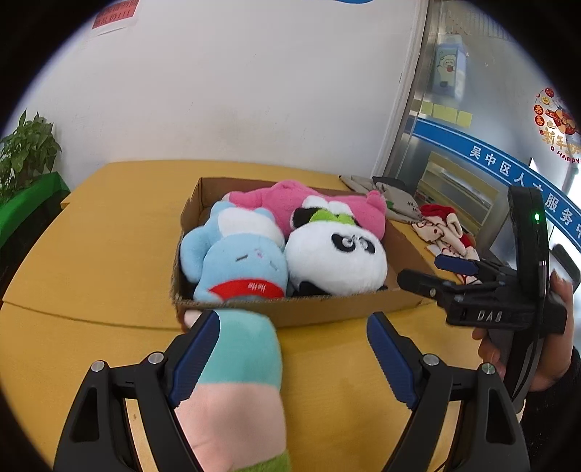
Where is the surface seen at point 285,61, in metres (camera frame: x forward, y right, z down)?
(0.634, -0.028, -0.724)

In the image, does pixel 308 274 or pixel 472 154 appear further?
pixel 472 154

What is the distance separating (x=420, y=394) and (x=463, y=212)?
922 mm

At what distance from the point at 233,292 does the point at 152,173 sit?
2.104 ft

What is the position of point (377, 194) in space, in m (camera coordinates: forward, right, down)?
(0.426, 0.172, -0.112)

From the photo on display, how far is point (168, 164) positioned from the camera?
705 millimetres

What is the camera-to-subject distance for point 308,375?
24.5 centimetres

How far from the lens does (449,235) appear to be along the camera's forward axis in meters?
0.575

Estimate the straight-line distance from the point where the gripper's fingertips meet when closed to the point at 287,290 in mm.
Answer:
158

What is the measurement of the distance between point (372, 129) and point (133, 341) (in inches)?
44.05

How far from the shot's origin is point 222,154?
0.815m

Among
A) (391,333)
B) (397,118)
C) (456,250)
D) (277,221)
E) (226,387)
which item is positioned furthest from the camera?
(397,118)

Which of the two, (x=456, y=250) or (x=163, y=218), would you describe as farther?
(x=456, y=250)

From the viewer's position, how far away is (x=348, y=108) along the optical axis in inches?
31.86

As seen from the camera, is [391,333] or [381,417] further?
[381,417]

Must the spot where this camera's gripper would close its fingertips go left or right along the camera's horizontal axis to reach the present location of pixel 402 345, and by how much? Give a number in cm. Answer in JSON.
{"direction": "right", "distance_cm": 4.6}

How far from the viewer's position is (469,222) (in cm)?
66.6

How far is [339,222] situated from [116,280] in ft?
1.173

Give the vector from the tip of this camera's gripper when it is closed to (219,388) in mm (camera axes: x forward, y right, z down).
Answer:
(7, -55, 70)

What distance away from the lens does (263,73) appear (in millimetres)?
651

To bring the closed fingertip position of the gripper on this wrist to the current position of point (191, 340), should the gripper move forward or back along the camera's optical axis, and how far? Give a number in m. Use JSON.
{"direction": "back", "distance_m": 0.048}

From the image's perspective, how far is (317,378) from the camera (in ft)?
0.797

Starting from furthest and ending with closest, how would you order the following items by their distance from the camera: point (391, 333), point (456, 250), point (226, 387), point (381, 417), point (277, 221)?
point (456, 250) > point (277, 221) > point (381, 417) > point (226, 387) > point (391, 333)

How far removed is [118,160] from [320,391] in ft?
3.480

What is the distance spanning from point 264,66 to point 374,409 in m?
1.010

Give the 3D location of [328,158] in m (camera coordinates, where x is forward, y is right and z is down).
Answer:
(0.944, 0.159, -0.408)

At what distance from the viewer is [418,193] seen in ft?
3.023
